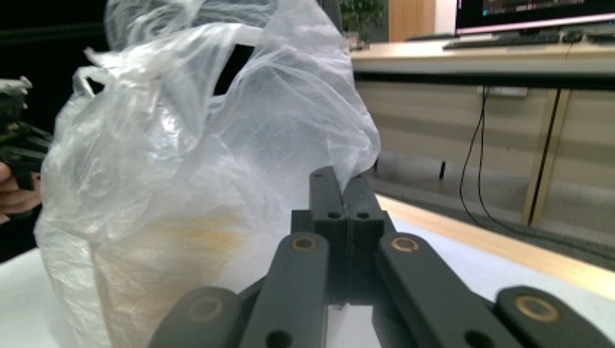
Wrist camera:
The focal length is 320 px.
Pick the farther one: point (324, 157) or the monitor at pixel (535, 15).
monitor at pixel (535, 15)

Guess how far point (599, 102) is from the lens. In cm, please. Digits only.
111.0

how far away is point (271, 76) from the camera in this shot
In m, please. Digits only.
0.131

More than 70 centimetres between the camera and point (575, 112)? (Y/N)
Y

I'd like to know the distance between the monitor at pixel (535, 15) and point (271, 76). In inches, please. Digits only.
70.6

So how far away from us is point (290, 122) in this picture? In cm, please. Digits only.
13.4

